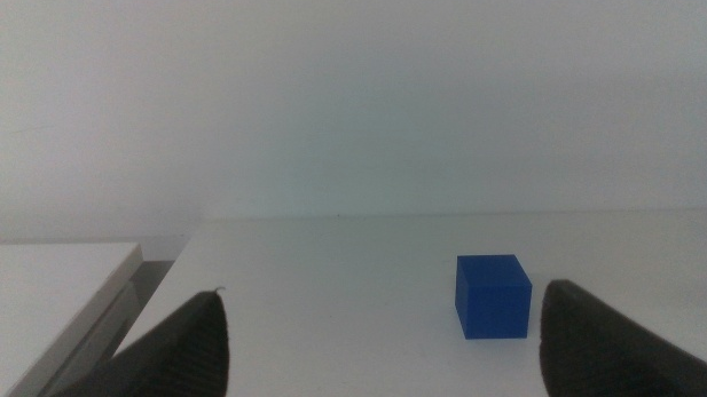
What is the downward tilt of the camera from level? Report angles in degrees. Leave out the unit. 23
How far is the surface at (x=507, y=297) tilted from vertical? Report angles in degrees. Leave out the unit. 1
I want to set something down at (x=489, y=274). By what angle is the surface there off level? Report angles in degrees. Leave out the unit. 2
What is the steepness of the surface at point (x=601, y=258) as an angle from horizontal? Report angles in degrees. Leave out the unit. 0
